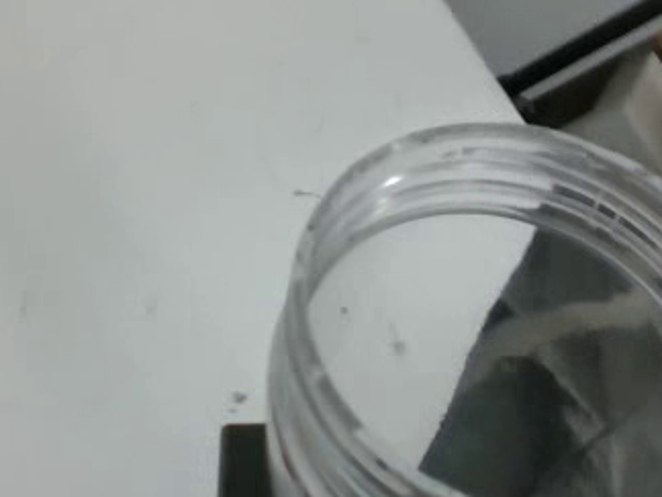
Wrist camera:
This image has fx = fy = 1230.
Operator: Depth order question: does point (50, 3) come after point (252, 62) going away from the camera? Write 1 for yes and 0 for no.
Robot: 0
Operator: From the camera, how far is point (160, 356)? Answer in centimeters.
Robot: 54.6 centimetres
Operator: From the camera's viewpoint, is point (135, 121) closer in than point (479, 41)? Write 1 for yes and 0 for no.
Robot: 1
